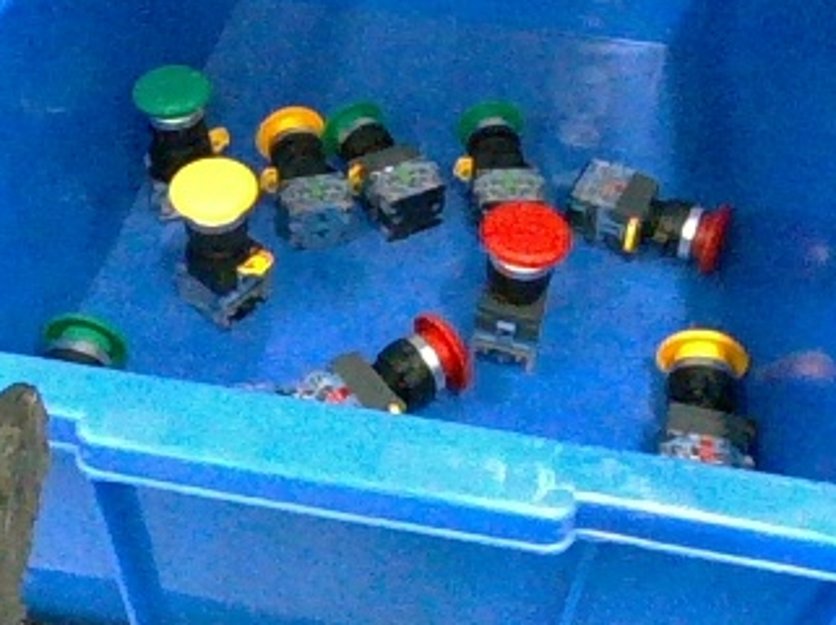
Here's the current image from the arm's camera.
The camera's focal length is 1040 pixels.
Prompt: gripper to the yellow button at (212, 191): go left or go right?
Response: The lateral correction needed for the yellow button at (212, 191) is to the left.

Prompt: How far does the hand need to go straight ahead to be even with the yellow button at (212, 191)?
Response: Moving straight along its axis, the tool tip reaches the level of the yellow button at (212, 191) after 32.8 cm.

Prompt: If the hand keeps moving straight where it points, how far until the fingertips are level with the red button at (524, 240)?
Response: The along-axis distance from the fingertips to the red button at (524, 240) works out to 30.8 cm.

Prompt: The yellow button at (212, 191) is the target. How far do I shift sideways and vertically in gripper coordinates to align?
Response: To center the yellow button at (212, 191) on the tool axis, the gripper moves 8.1 cm left and 15.5 cm down.

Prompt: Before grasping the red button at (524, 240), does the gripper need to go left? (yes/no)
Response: No.

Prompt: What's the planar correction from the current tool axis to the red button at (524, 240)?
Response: Aligning the claw with the red button at (524, 240) in the gripper's frame takes 5.6 cm right and 16.9 cm down.

